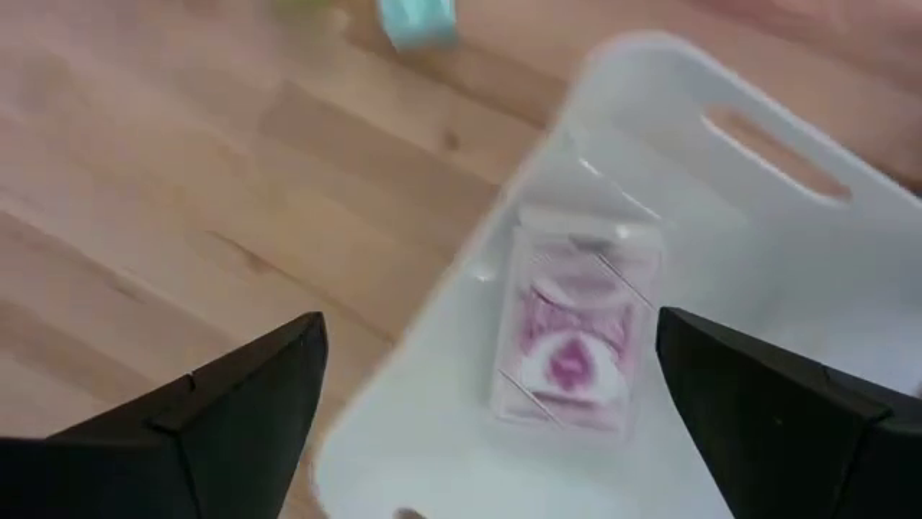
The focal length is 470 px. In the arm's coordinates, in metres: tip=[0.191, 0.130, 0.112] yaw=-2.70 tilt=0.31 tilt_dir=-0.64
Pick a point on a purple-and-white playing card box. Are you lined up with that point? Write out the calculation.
Purple-and-white playing card box: at (587, 260)
Going straight down, the gripper lands at: (517, 278)
Error right in the image ≈ 0.030 m
Error up in the image ≈ 0.009 m
Image right, in the arm's axes = (cos(yaw), sin(yaw)) = (cos(-2.70), sin(-2.70)) = (-0.904, -0.427)
Image up, in the arm's axes = (-sin(yaw), cos(yaw)) = (0.427, -0.904)
Move = error right × image right + error up × image up = 0.030 × (-0.904, -0.427) + 0.009 × (0.427, -0.904) = (-0.023, -0.021) m
Target = tip + move = (0.191, 0.130) + (-0.023, -0.021) = (0.168, 0.109) m
Distance to move = √((-0.023)² + (-0.021)²) = 0.031 m
Lined up (within 0.02 m)? 0.031 ≥ 0.02, so no
